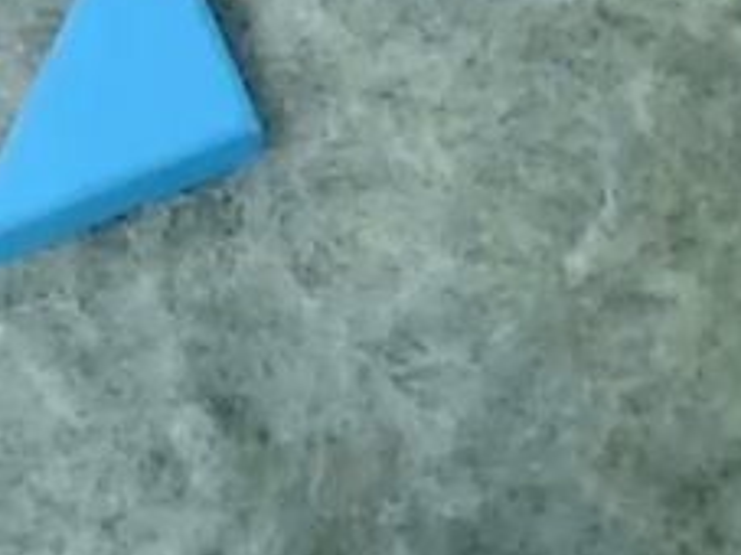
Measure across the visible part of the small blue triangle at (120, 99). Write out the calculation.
Real size ≈ 2.4 cm
Edge pixels: (43, 62), (246, 159)
Apparent size = √((246 − 43)² + (159 − 62)²) = 225 px
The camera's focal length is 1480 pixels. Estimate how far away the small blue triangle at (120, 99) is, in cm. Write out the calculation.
Depth = focal length × real size ÷ apparent size = 1480 × 2.4 ÷ 225 = 15.8 cm
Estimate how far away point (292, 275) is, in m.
0.152
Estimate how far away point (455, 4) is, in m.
0.156
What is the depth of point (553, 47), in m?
0.155
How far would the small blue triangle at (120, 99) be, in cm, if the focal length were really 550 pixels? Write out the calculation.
Depth = focal length × real size ÷ apparent size = 550 × 2.4 ÷ 225 = 5.9 cm
